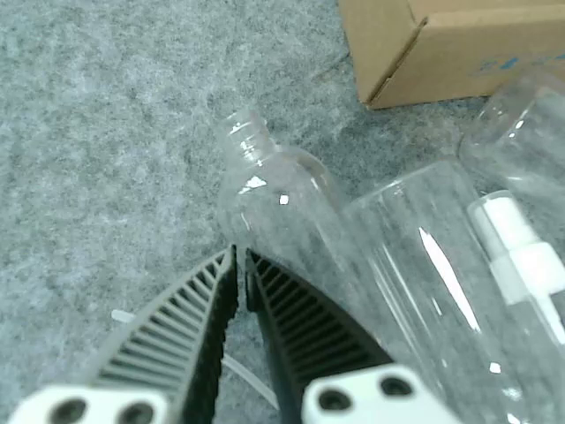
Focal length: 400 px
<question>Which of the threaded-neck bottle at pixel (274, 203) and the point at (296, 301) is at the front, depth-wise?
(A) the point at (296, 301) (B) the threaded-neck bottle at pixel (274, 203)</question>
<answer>(A)</answer>
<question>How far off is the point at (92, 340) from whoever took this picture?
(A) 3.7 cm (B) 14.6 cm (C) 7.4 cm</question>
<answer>(B)</answer>
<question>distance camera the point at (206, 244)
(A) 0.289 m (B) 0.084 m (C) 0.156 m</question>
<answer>(C)</answer>
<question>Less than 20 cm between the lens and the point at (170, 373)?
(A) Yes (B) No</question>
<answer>(A)</answer>
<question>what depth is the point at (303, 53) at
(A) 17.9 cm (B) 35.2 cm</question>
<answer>(A)</answer>
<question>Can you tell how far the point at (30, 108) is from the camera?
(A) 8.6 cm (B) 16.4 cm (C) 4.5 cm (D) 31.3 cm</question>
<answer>(B)</answer>
